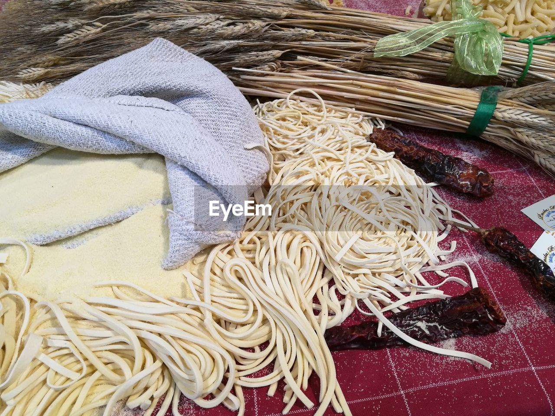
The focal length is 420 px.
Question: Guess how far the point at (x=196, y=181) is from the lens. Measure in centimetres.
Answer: Approximately 27.4 centimetres.

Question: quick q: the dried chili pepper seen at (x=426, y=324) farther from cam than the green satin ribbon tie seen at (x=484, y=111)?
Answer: no

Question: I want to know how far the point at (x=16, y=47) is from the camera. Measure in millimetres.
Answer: Close to 357 millimetres.

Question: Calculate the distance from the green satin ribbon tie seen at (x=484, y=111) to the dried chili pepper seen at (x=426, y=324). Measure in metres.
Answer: Approximately 0.199 metres.

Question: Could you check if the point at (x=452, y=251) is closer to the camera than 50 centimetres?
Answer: yes

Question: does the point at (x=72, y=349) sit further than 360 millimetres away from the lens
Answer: no

